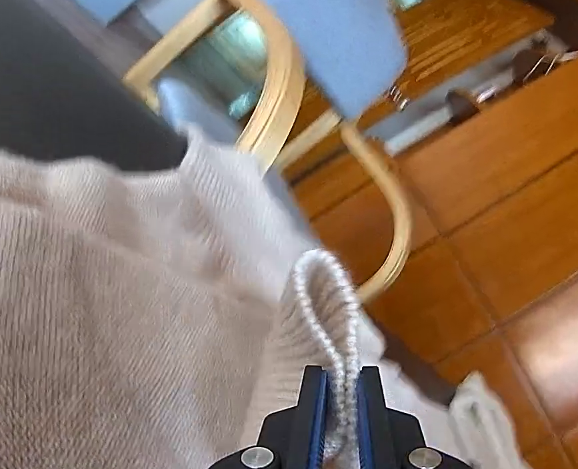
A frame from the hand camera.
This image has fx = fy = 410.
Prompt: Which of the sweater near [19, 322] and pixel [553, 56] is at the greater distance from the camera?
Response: pixel [553, 56]

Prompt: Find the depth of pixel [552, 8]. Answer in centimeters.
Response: 172.6

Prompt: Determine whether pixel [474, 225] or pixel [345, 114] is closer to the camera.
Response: pixel [345, 114]

